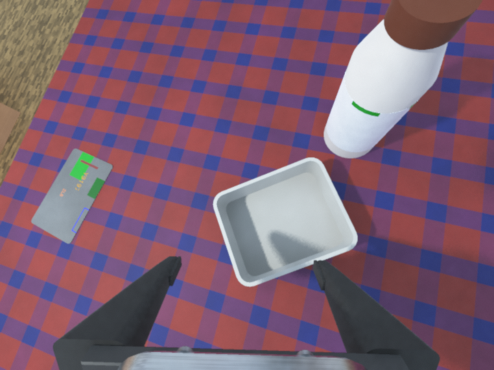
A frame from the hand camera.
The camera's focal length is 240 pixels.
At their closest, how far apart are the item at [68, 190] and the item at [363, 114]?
21.0 cm
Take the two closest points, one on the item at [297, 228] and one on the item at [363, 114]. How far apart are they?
2.6 cm
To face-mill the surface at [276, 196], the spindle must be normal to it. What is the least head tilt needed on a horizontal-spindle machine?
90°
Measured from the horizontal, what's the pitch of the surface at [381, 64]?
70°
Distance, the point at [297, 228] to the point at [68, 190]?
23.0 cm
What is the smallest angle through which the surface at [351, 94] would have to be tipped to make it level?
90°
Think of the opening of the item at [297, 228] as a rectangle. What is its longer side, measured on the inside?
8.4 cm
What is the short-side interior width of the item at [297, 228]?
6.7 cm
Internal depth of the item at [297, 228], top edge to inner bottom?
3.2 cm
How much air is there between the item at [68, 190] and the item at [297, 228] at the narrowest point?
12.4 cm
